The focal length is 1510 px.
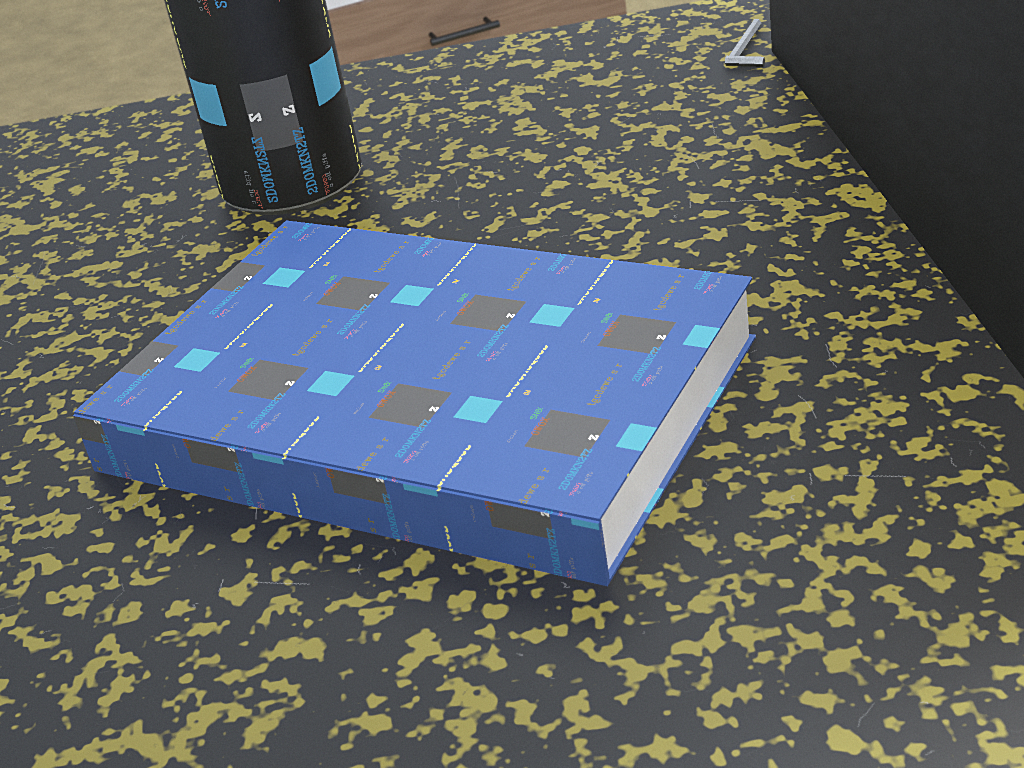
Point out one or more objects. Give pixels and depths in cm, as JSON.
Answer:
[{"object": "book", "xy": [432, 392], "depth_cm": 49.1}]

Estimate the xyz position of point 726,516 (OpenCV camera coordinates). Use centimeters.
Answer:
(6.5, 4.0, 45.8)

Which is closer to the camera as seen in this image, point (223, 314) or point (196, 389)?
point (196, 389)

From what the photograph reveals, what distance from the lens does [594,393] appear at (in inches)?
18.80

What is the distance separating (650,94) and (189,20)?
0.723 feet

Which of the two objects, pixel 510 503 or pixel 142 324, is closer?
pixel 510 503

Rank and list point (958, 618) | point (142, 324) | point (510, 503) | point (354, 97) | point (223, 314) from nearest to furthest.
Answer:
point (958, 618) < point (510, 503) < point (223, 314) < point (142, 324) < point (354, 97)

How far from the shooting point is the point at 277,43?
2.036ft

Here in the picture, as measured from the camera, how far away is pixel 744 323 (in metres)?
0.527

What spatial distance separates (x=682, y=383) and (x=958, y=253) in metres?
0.126

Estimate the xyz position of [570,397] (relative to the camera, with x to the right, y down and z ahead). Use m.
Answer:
(0.019, 0.004, 0.478)

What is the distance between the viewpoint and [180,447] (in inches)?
19.51

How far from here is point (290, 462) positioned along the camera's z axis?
0.474m

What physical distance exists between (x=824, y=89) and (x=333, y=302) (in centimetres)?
24.9

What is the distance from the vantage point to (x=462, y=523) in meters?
0.454

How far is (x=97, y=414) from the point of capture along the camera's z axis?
0.509 meters

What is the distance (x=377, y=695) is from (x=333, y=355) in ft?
0.462

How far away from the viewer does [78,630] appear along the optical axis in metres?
0.459
